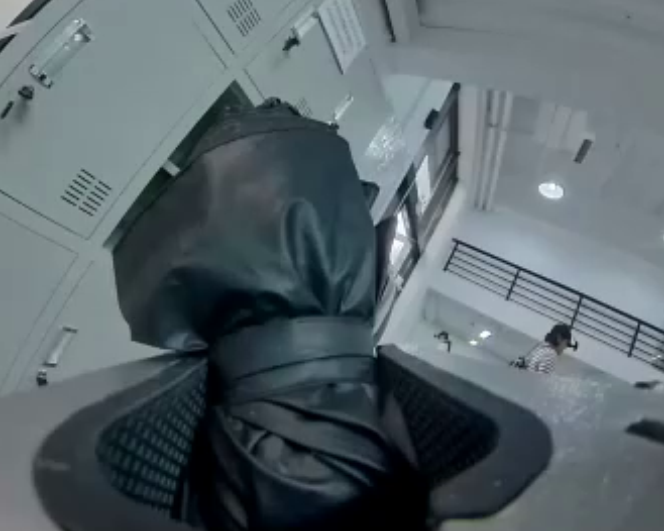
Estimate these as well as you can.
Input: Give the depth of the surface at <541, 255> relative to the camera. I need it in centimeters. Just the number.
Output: 501.7
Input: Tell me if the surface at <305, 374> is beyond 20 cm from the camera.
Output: nope
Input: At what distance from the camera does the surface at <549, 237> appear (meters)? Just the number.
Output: 4.968
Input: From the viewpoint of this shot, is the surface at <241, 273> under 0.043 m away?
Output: nope
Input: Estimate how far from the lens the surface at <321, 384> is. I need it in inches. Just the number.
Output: 4.1
